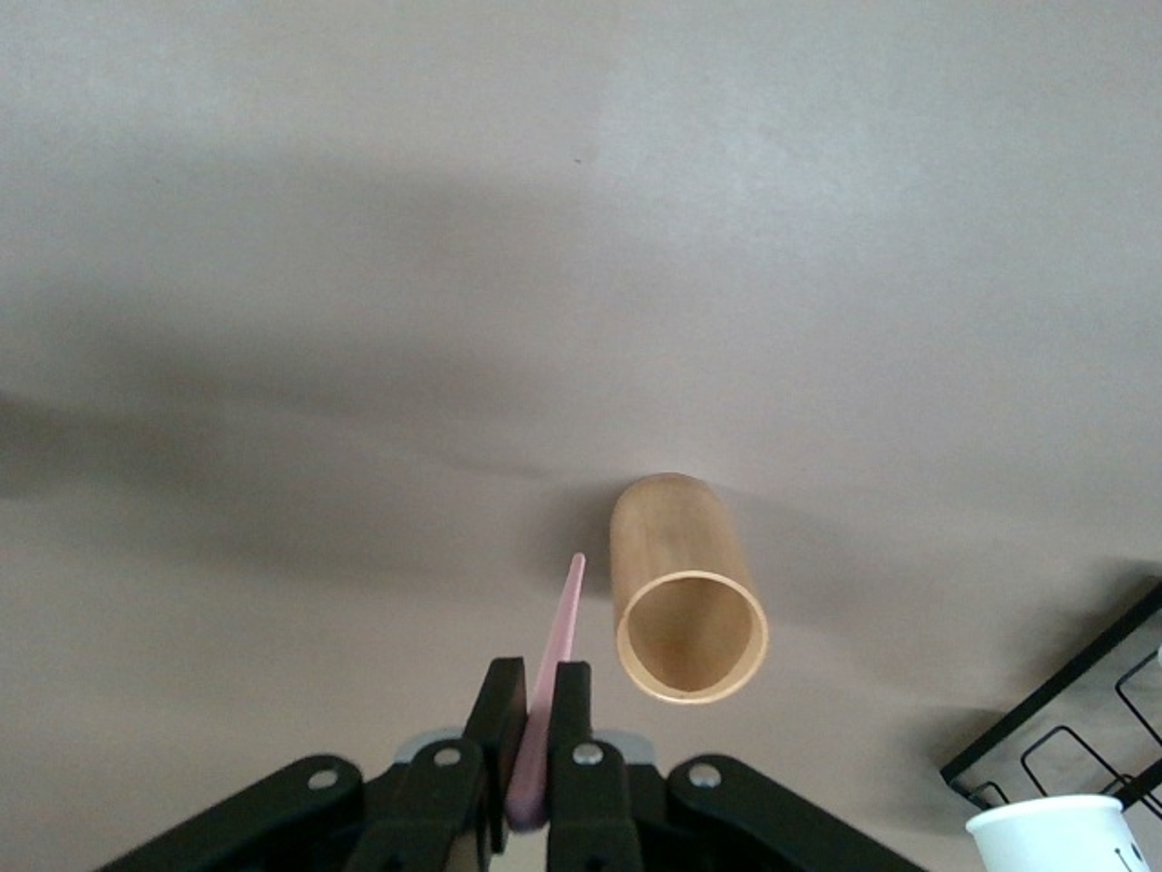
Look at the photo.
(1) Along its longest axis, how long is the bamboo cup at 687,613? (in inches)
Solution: 5.5 in
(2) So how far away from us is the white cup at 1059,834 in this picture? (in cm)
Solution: 42.1 cm
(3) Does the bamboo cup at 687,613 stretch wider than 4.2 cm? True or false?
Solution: true
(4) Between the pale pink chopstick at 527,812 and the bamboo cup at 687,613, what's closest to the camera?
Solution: the pale pink chopstick
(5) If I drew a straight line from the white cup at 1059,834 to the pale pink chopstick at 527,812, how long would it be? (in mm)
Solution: 455 mm
